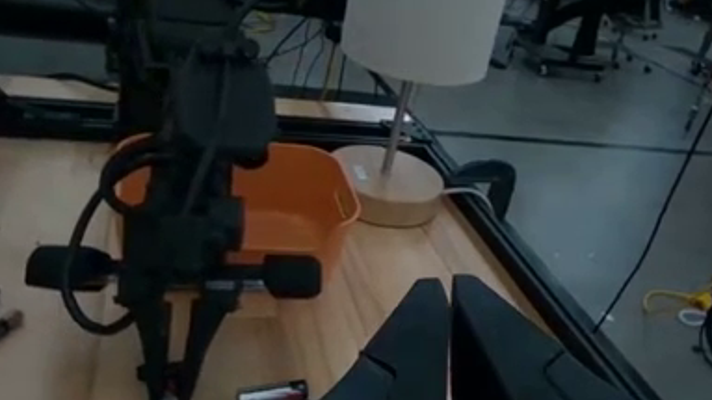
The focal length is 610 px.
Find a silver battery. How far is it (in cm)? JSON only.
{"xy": [287, 393], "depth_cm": 42.3}
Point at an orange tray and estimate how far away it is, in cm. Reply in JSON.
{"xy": [296, 192], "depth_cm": 62.1}
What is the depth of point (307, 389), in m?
0.43
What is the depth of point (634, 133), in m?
3.91
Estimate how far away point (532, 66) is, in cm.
474.0
